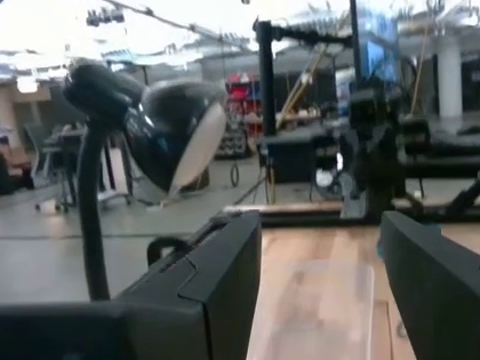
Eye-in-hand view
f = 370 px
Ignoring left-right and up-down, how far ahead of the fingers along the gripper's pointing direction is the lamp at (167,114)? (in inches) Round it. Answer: Still 9 in.
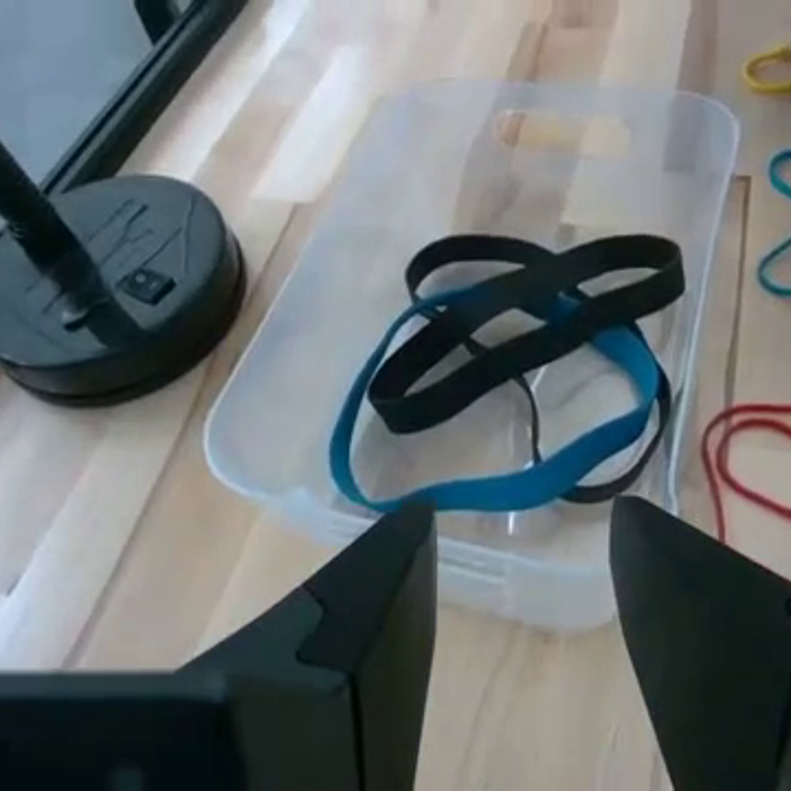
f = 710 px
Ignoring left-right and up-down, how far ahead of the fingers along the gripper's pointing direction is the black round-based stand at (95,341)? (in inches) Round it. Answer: Still 8 in.
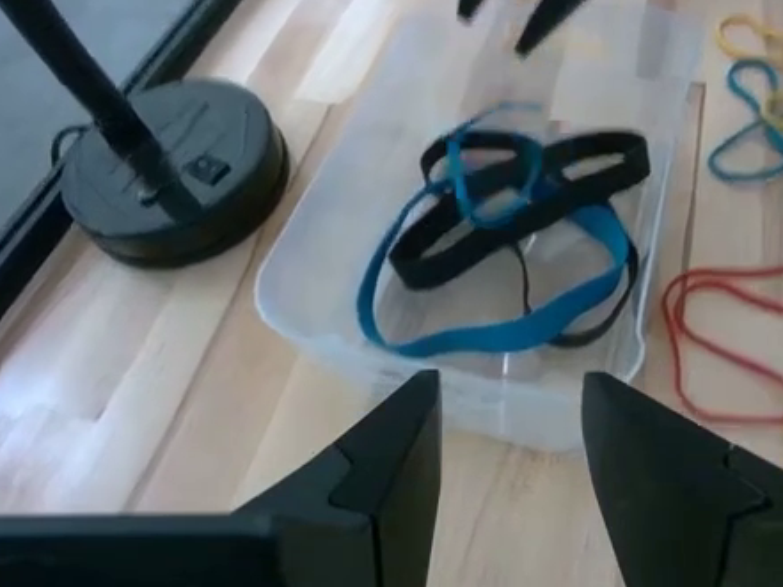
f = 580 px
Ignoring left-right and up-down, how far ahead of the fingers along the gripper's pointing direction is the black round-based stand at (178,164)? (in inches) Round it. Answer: Still 9 in.
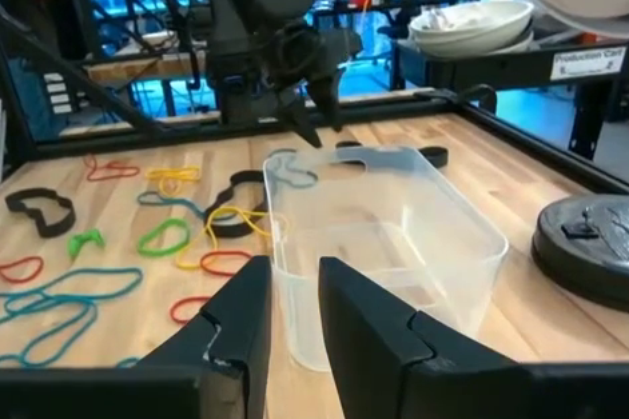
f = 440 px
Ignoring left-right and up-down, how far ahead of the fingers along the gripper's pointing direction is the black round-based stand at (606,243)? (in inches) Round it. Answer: Still 8 in.
